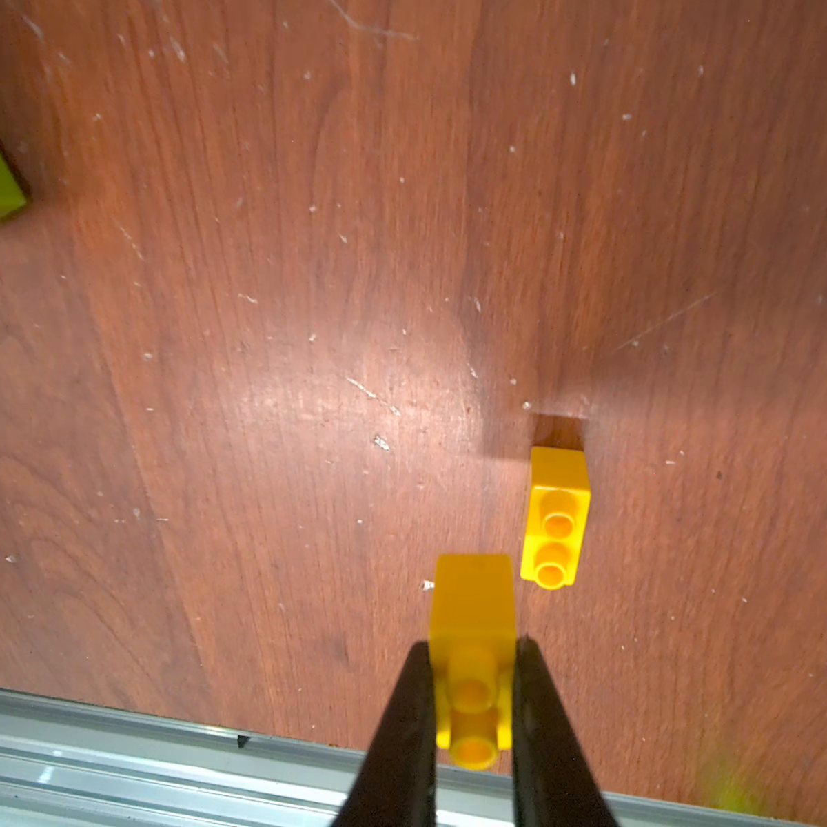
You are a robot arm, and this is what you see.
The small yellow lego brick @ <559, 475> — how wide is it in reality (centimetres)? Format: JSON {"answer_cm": 1.5}
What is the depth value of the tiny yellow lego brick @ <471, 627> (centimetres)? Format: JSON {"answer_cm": 8.7}
